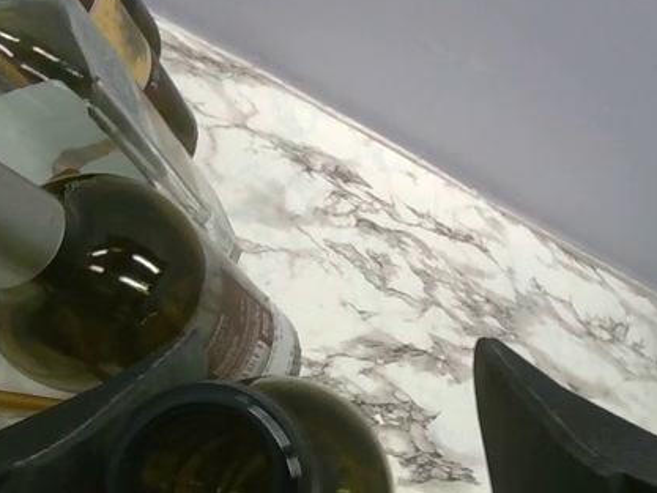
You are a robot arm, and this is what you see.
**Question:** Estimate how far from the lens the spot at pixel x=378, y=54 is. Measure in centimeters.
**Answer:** 58.9 centimeters.

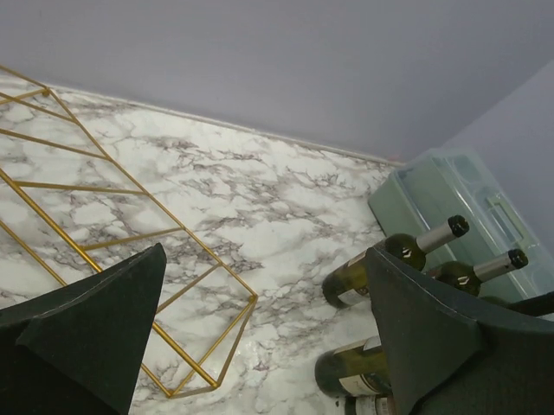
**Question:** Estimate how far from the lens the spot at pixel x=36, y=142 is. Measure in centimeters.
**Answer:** 53.7 centimeters.

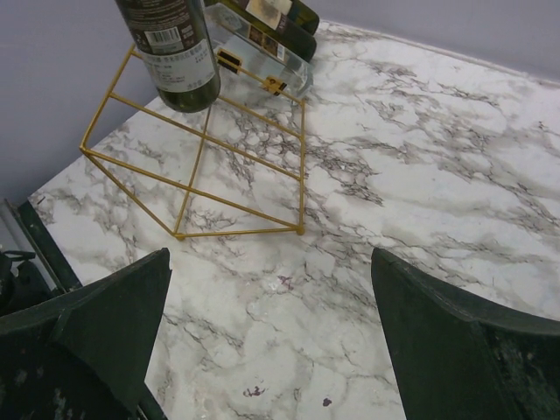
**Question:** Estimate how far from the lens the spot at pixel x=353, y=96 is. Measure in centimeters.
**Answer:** 60.6 centimeters.

